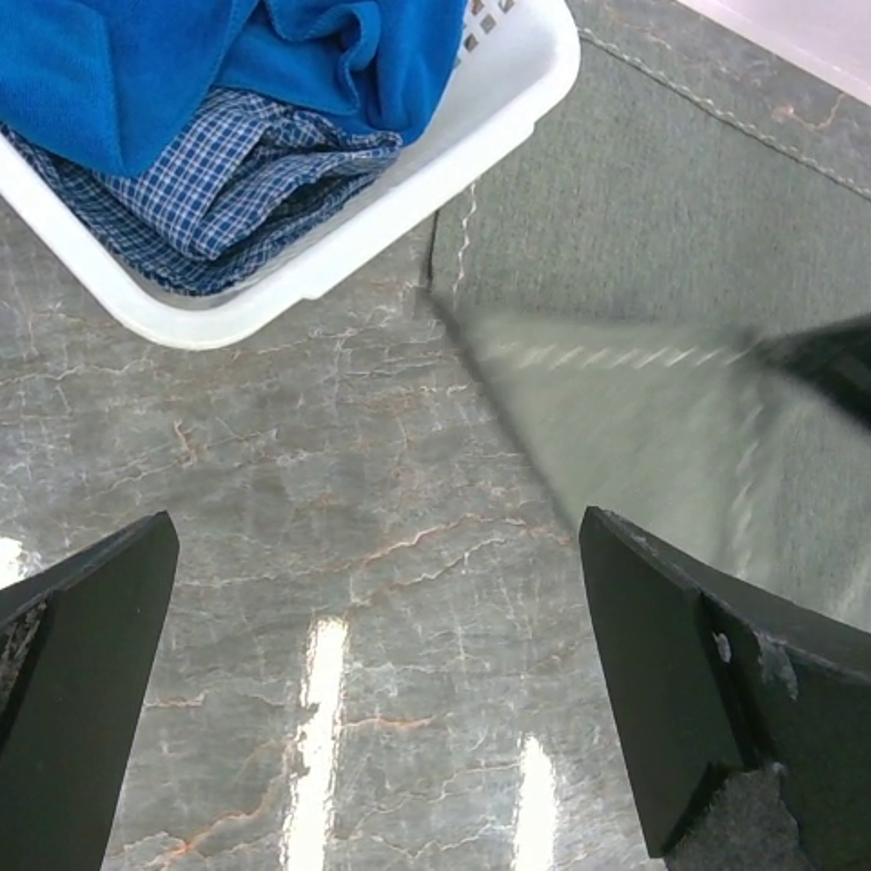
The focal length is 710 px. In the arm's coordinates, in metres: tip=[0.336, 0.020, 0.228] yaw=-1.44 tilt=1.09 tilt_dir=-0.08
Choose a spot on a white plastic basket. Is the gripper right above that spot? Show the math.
White plastic basket: at (516, 71)
Spot straight below the gripper: (216, 548)
Offset right in the image ≈ 0.126 m
Offset up in the image ≈ 0.234 m
Image right, in the arm's axes = (cos(yaw), sin(yaw)) = (cos(-1.44), sin(-1.44)) = (0.130, -0.991)
Image up, in the arm's axes = (-sin(yaw), cos(yaw)) = (0.991, 0.130)
Move = offset right × image right + offset up × image up = 0.126 × (0.130, -0.991) + 0.234 × (0.991, 0.130) = (0.248, -0.094) m
Target = tip + move = (0.336, 0.020) + (0.248, -0.094) = (0.584, -0.074) m
Length of the move = √(0.248² + (-0.094)²) = 0.265 m
Lined up (within 0.02 m)? 0.265 ≥ 0.02, so no
